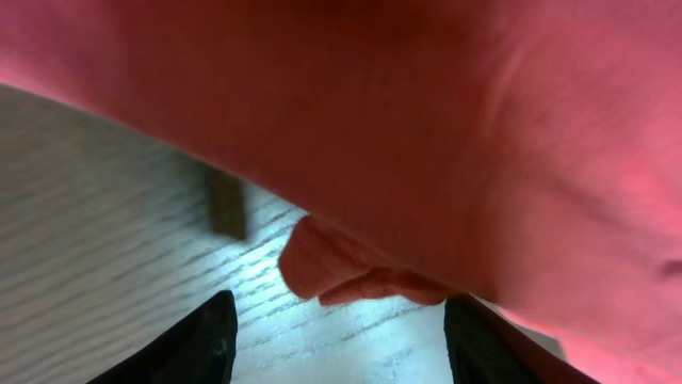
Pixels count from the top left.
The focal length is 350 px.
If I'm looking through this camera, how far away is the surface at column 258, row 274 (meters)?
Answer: Somewhere near 0.12 m.
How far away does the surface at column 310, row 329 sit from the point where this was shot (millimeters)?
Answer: Its depth is about 127 mm.
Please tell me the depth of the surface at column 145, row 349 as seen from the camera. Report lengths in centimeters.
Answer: I'd say 6 cm.
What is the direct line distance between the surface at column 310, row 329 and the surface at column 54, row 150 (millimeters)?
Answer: Around 99 mm, point to point.
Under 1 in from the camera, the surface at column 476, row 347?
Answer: nope
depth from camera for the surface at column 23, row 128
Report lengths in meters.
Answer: Roughly 0.09 m.
